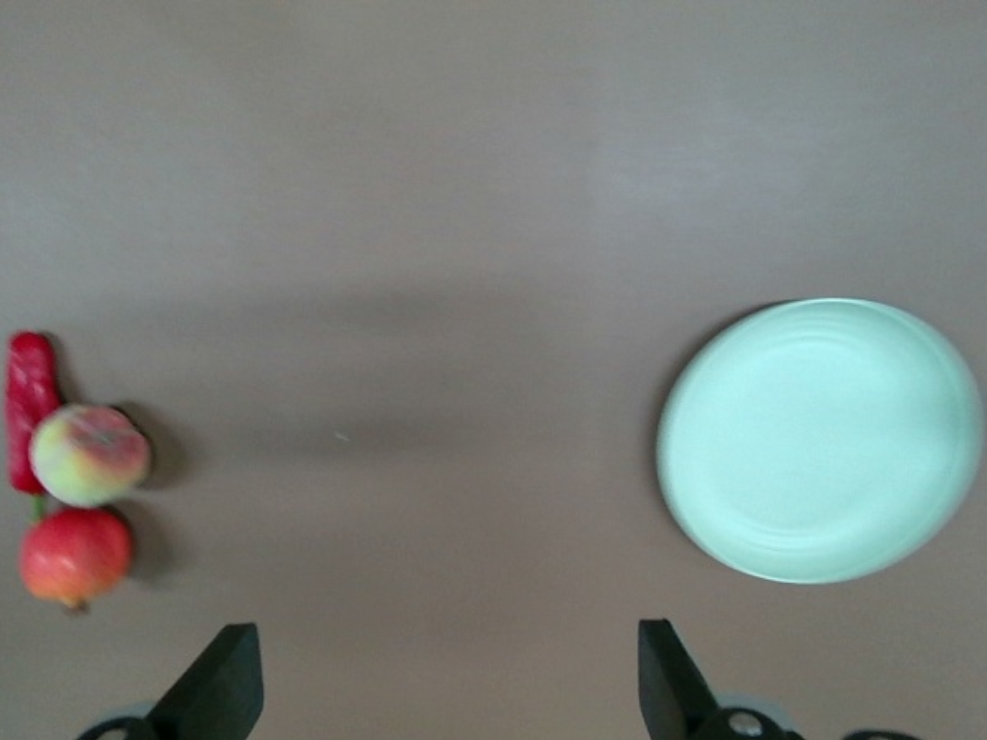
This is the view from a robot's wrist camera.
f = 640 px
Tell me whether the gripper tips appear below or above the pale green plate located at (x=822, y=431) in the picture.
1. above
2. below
2

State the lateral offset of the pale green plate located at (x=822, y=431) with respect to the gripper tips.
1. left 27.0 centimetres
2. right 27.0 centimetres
2

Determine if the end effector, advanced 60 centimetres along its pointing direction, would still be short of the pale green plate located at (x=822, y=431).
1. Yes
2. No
2

